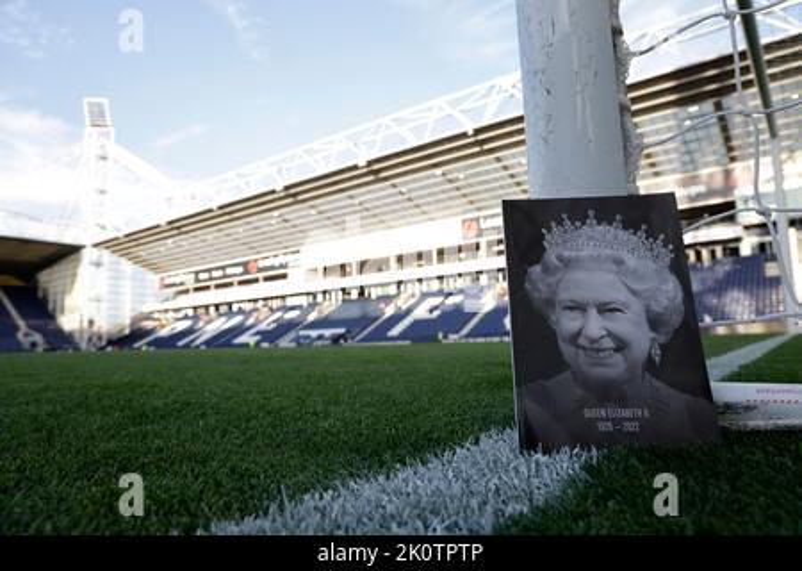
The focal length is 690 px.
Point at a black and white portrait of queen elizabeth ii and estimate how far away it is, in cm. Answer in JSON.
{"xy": [603, 327], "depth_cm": 63.6}
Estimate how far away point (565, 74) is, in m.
0.704
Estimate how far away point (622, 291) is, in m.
0.642
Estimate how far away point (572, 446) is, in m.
0.635
